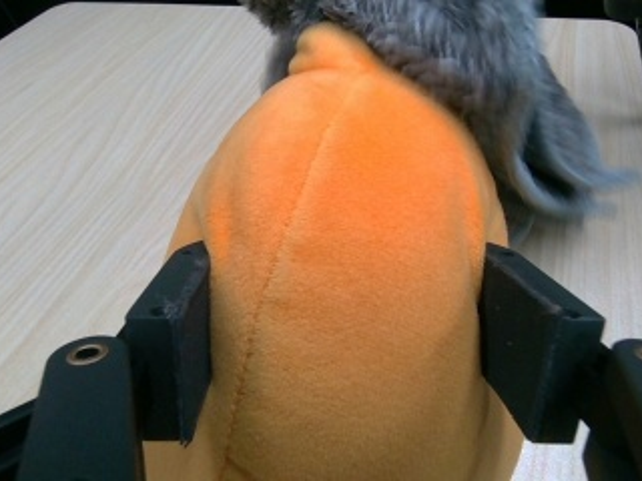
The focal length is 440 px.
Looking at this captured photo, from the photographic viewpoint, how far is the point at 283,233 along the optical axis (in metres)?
0.076

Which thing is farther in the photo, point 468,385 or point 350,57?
point 350,57

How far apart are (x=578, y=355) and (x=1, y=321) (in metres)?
0.256

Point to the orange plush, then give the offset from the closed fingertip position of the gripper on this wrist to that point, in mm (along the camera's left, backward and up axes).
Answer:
(350, 291), offset (0, 40, -1)

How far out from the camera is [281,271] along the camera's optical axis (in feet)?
0.244

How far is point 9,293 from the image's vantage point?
22.9 centimetres

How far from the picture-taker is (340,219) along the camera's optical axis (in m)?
0.077

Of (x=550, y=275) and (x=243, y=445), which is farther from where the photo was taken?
(x=550, y=275)

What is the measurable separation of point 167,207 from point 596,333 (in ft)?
0.784

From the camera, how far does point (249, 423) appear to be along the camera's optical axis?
0.073m

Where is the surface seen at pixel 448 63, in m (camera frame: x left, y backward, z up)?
(-0.032, -0.112, 0.045)

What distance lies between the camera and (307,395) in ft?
0.236

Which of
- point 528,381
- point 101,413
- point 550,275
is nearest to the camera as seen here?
point 101,413

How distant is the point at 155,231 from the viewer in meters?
0.248

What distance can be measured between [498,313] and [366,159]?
0.123 feet

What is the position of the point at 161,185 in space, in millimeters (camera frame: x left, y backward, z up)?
(102, -274, 35)

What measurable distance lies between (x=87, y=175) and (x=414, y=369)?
284mm

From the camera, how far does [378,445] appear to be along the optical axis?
2.86 inches
